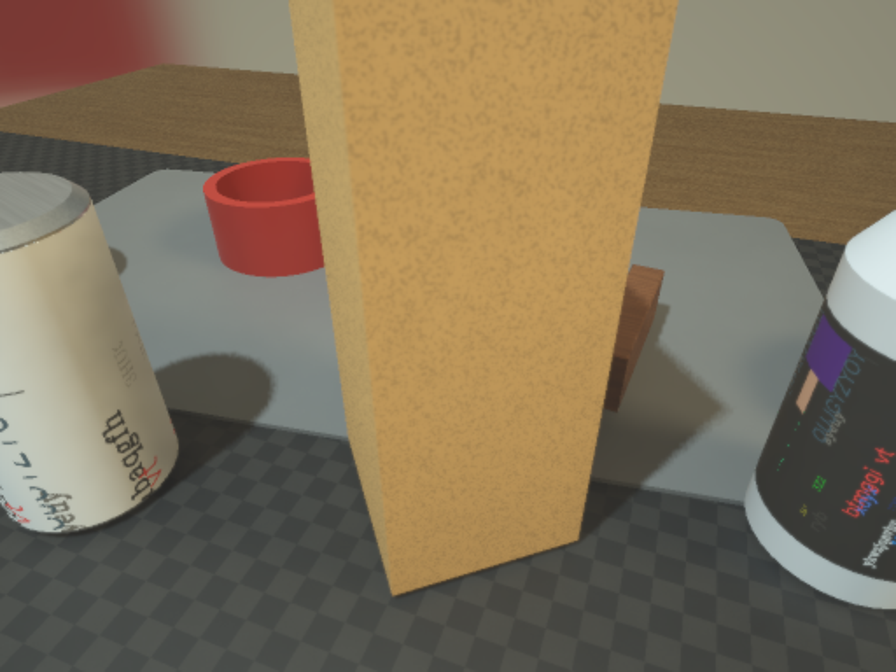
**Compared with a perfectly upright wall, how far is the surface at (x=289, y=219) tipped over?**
0°

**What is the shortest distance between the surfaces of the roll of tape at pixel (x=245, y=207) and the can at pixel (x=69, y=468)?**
136 millimetres

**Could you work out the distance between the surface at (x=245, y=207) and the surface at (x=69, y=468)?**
197 millimetres

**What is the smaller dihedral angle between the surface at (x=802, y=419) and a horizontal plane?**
90°

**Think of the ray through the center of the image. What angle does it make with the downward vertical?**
55°

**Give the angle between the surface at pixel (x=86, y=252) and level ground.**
90°

